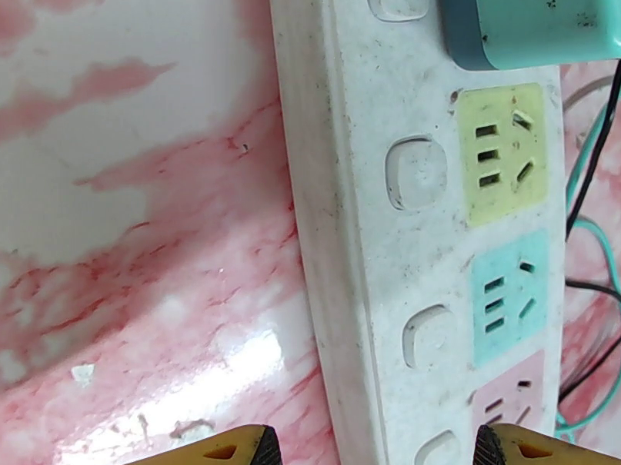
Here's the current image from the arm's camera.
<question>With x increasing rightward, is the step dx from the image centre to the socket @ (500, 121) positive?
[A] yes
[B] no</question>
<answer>A</answer>
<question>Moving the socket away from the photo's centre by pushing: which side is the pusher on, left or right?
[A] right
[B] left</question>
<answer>B</answer>
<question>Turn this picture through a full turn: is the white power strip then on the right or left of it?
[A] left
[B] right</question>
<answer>B</answer>
